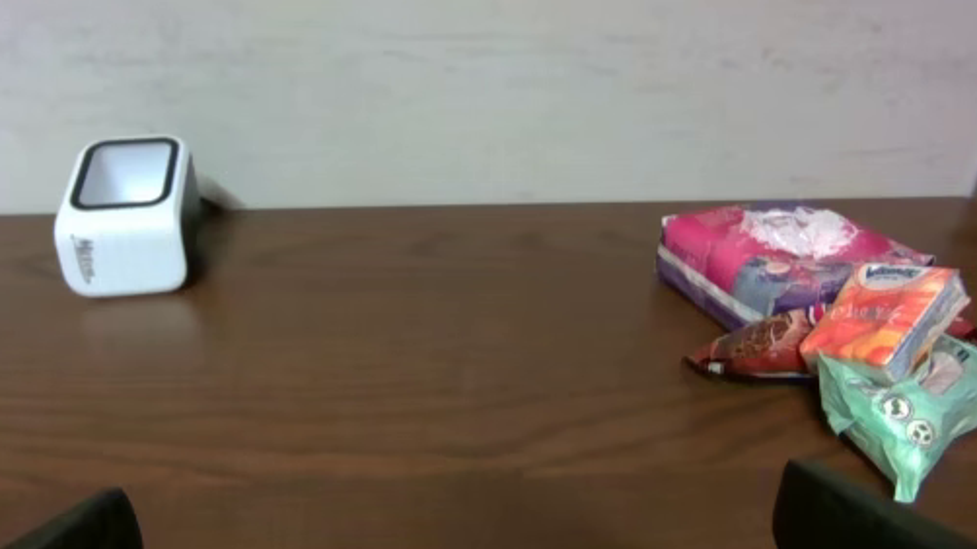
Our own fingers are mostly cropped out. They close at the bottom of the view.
Operator: What forward advance puts the fingertips level with the orange packet seen at 894,312? No need to be exact. Tell me briefly.
Robot: 24 centimeters or so.
Operator: The teal packet seen at 902,419 closer than 19 centimeters to the fingertips?
Robot: no
Operator: lateral offset of the orange packet seen at 894,312 from the end effector's fingertips. No need to be exact. Reply in plain English.
Robot: Roughly 24 centimeters to the right for the orange packet seen at 894,312.
